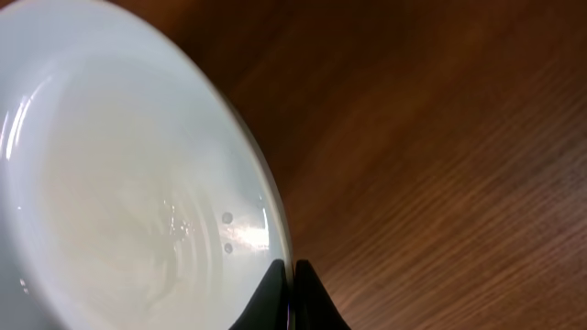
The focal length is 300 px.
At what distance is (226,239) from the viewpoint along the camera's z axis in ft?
0.33

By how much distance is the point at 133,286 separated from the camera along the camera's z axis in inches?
4.47

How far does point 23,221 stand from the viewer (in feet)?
0.41

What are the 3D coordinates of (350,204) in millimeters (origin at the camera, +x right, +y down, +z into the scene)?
(34, 23, 169)

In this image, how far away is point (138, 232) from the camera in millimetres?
109

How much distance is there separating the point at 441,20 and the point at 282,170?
11.6cm

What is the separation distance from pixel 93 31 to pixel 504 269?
20.8cm

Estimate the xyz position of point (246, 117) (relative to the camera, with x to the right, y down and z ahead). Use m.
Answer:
(-0.027, -0.028, 0.183)

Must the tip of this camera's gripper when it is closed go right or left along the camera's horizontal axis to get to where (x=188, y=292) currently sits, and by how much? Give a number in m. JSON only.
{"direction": "left", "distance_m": 0.037}

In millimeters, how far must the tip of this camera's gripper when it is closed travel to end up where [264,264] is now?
9

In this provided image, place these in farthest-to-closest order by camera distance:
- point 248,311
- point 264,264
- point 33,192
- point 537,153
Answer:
point 537,153 → point 33,192 → point 264,264 → point 248,311

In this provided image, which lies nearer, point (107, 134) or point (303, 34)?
point (107, 134)

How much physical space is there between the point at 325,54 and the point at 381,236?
0.11m

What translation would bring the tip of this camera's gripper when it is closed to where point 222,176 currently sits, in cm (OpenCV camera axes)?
(-2.2, -3.1, 0.2)

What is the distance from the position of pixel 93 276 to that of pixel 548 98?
0.713ft

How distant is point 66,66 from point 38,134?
3.1cm

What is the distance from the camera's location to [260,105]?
18.0 centimetres

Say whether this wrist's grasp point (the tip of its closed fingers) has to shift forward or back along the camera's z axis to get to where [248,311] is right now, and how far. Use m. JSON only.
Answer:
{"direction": "back", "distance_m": 0.033}

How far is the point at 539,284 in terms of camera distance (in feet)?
0.48

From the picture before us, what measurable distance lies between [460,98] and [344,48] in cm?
6.6

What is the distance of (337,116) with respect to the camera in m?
0.17

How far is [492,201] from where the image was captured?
150 mm

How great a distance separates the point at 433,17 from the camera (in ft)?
0.50

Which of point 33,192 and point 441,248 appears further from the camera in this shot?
point 441,248

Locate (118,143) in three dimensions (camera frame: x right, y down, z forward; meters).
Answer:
(-0.061, -0.007, 0.105)

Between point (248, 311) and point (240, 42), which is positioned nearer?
point (248, 311)

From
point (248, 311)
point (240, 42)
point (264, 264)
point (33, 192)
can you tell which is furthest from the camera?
point (240, 42)
